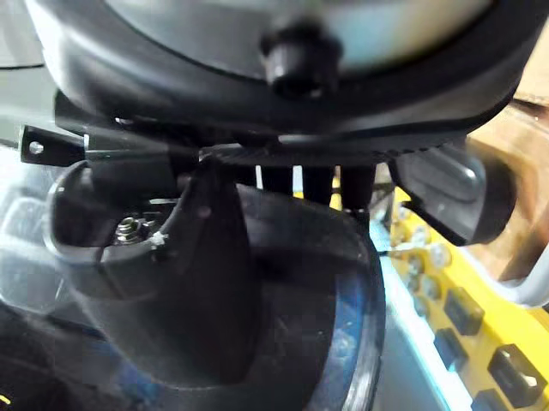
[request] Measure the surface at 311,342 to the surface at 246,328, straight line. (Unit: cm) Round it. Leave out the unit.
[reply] 3
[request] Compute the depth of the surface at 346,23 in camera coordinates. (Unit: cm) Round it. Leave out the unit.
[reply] 4
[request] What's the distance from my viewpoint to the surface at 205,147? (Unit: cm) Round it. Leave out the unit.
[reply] 7
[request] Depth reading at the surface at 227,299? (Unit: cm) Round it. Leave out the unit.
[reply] 8
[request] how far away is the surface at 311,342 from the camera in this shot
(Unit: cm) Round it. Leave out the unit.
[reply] 10
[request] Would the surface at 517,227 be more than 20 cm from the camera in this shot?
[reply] Yes.
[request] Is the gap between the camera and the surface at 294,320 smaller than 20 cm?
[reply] Yes.
